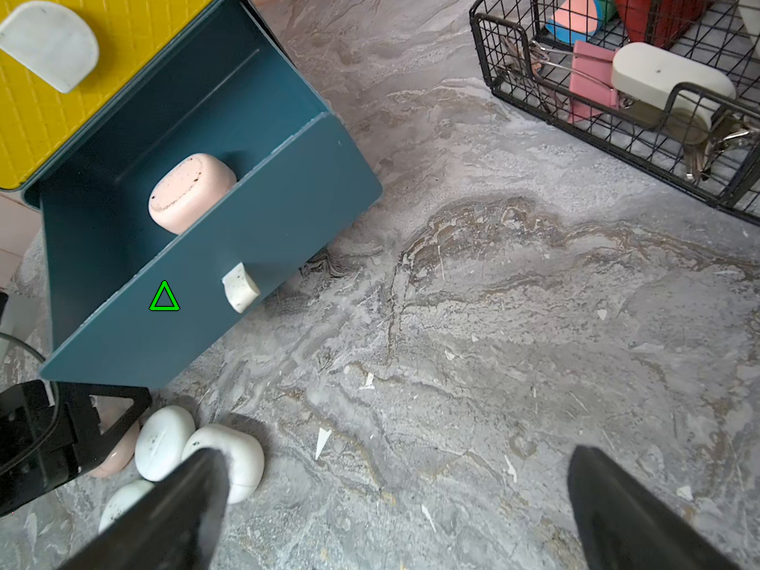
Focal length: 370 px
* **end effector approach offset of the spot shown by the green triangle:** 3.8 inches
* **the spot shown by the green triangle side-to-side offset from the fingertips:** left by 4.7 inches
